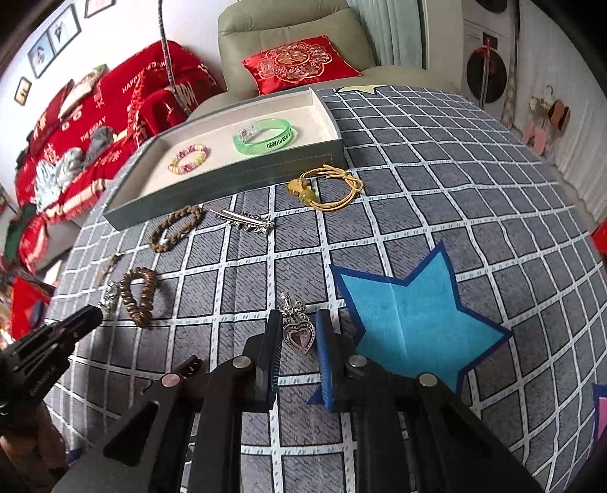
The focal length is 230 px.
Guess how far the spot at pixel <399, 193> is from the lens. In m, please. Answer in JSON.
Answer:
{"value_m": 0.182}
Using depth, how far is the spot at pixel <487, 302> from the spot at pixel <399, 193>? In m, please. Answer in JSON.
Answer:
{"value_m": 0.115}
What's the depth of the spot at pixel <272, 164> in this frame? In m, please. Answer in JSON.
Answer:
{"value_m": 0.197}
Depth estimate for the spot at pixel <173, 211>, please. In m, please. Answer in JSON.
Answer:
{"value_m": 0.229}
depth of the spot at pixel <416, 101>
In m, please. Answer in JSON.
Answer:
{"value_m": 0.297}
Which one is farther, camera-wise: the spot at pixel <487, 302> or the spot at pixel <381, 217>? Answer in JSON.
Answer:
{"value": "spot at pixel <381, 217>"}
